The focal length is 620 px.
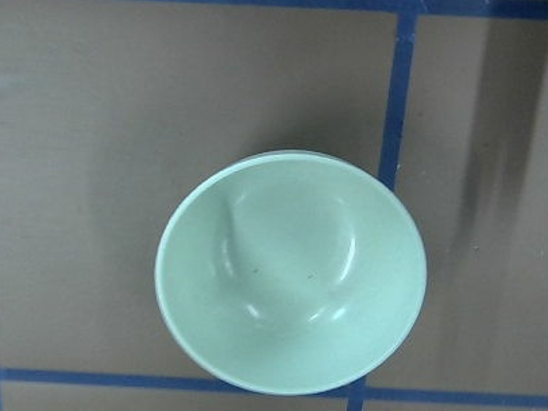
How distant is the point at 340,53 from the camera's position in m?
0.297

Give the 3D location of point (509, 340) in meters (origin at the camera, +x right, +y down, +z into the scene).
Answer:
(0.133, 0.076, 0.352)

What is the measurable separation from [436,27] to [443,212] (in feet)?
0.306

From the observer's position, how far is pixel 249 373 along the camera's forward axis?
1.012 feet

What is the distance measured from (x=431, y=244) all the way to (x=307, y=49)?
0.122 meters

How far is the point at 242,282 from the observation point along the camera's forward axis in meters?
0.332

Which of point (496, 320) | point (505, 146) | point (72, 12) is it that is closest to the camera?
point (72, 12)

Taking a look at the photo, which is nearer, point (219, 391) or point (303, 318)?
point (303, 318)

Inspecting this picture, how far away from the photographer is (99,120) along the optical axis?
12.23 inches

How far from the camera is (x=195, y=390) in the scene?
1.201ft

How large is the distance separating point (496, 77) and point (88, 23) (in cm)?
19.7

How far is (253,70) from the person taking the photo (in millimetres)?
300

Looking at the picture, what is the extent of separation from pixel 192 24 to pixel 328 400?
22.4 centimetres

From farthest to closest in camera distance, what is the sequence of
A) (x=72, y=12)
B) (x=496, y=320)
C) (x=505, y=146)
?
(x=496, y=320), (x=505, y=146), (x=72, y=12)

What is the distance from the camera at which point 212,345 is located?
30.8 cm

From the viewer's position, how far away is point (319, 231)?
1.054 feet

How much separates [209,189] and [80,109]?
80mm

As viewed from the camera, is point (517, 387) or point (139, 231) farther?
point (517, 387)

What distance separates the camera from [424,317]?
1.139 feet

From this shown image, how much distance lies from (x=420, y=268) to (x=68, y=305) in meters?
0.194

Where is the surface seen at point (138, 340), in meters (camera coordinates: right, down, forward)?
(-0.077, 0.077, 0.354)

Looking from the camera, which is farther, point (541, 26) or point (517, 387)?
point (517, 387)

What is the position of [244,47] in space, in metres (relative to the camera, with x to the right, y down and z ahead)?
(-0.014, -0.075, 0.297)
